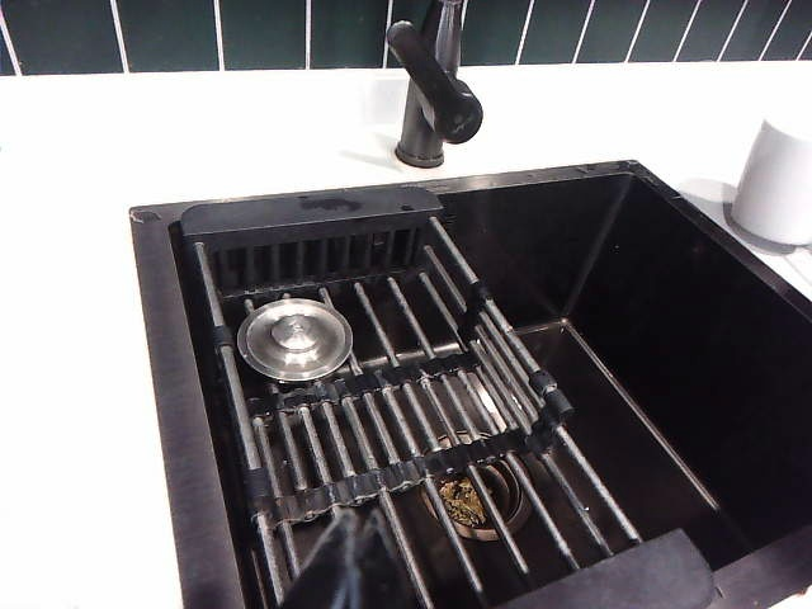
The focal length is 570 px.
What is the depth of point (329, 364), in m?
0.43
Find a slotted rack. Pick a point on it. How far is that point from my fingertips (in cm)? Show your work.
Where the fingertips would meet: at (360, 536), depth ≈ 9.5 cm
Slotted rack: at (477, 386), depth ≈ 45.9 cm
Forward = object depth - fingertip depth = 45.9 - 9.5 = 36.4 cm
Right of the fingertips ≈ 5.8 cm
Down from the fingertips ≈ 2.6 cm
Distance = √(forward² + right² + down²) = √(36.4² + 5.8² + 2.6²) = 37.0 cm
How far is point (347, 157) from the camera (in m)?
0.55
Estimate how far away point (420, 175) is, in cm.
54.5
